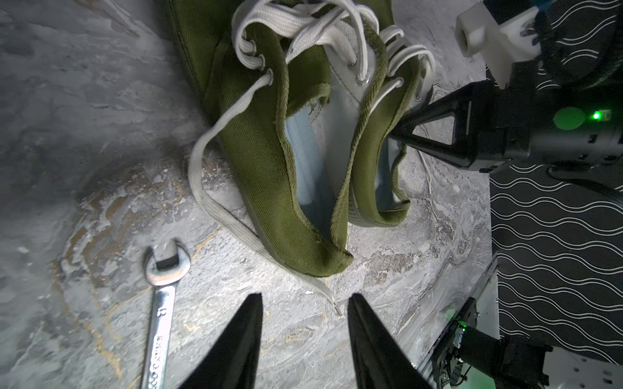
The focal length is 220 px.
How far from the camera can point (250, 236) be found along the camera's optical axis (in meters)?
0.182

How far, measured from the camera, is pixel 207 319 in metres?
0.168

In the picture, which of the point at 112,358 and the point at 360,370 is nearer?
the point at 360,370

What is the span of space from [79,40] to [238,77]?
0.288 ft

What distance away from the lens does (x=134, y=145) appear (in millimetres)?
138

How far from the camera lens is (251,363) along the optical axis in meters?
0.082

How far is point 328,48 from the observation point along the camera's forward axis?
5.39 inches

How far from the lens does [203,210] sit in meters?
0.157

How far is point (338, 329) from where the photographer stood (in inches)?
10.03

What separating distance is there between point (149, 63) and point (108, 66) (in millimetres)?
21

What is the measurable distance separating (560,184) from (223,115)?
2.391ft

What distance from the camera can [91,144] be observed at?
4.96 inches

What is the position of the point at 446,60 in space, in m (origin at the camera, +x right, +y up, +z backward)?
(0.246, 0.205, -0.385)

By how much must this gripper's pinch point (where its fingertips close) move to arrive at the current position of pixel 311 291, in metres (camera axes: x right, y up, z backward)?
(0.004, -0.054, -0.133)

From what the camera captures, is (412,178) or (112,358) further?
(412,178)

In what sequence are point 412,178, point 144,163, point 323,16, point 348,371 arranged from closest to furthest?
point 323,16
point 144,163
point 348,371
point 412,178

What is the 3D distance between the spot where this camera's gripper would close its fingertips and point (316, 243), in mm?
71

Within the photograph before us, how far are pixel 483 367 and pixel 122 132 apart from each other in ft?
2.005

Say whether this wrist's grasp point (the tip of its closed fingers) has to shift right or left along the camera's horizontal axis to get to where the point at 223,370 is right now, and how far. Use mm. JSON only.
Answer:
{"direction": "left", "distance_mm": 23}

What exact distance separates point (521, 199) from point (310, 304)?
640 millimetres

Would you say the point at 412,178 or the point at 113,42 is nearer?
the point at 113,42

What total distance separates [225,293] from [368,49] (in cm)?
19.2

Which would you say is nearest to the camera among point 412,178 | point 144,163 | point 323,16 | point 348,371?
point 323,16

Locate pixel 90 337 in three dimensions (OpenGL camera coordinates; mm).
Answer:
(-129, -85, -129)

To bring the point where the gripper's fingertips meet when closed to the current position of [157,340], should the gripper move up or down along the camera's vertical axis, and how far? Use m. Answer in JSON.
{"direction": "down", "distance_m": 0.047}

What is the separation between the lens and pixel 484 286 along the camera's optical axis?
1.831 feet

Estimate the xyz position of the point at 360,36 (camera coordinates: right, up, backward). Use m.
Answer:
(0.025, 0.064, -0.101)
